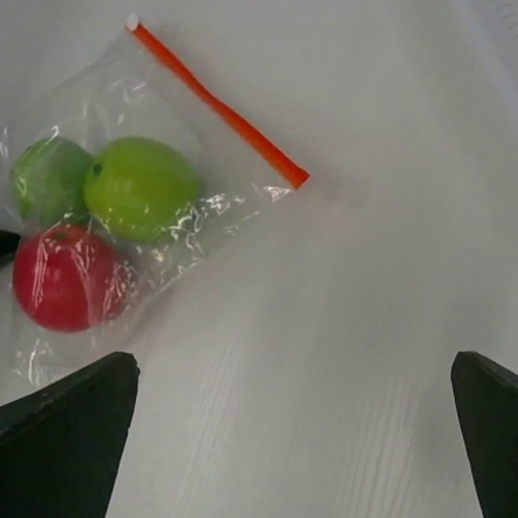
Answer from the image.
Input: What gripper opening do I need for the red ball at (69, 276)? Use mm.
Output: about 77 mm
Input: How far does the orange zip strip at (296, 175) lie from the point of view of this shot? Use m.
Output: about 0.404 m
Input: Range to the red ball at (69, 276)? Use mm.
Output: about 381 mm
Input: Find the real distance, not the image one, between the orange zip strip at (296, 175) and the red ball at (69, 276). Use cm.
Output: about 18.0 cm
